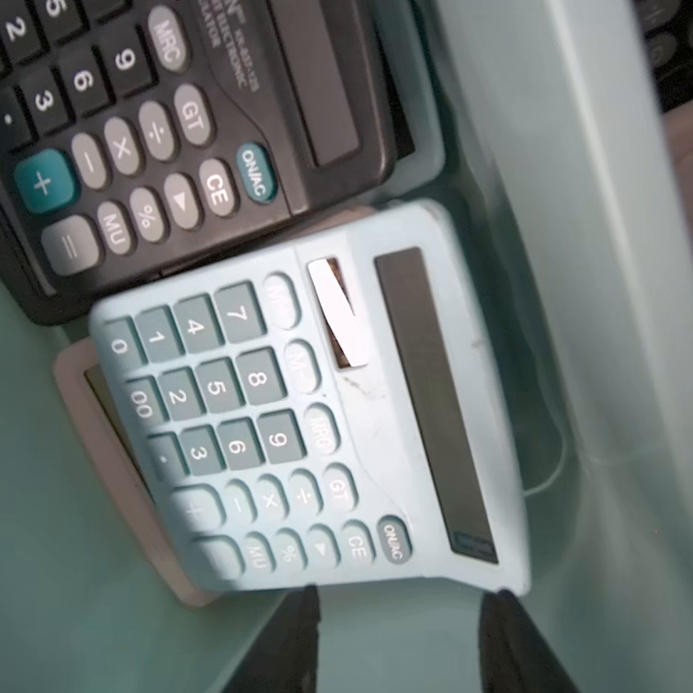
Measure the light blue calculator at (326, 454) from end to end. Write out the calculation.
Physical span ≈ 12.0 cm
Opposite edges: (262, 249), (366, 581)
Apparent span = √((366 − 262)² + (581 − 249)²) = 348 px
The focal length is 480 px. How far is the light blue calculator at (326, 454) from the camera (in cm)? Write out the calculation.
Distance = focal length × physical span ÷ apparent span = 480 × 12.0 ÷ 348 = 16.6 cm
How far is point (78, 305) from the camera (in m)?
0.18
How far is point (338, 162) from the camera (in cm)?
14.1
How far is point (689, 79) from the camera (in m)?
0.18
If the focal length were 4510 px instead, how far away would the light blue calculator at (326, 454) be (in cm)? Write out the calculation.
Distance = focal length × physical span ÷ apparent span = 4510 × 12.0 ÷ 348 = 155.5 cm
